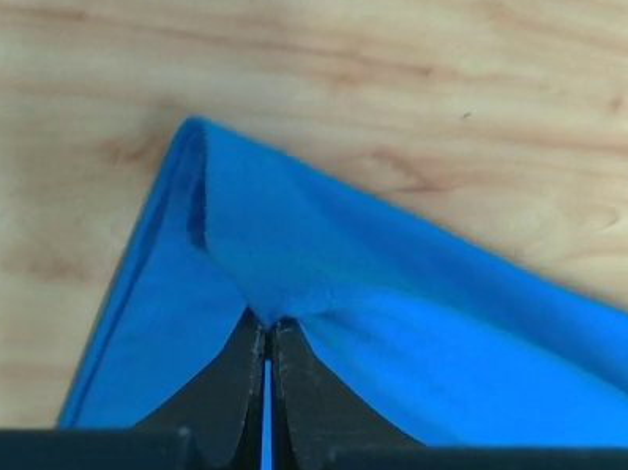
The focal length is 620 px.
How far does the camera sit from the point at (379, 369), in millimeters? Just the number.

248

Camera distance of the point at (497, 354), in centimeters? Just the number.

26.9

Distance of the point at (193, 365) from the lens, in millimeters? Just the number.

212

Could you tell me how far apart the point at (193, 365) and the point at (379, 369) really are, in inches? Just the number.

3.0

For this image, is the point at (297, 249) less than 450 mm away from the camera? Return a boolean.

True

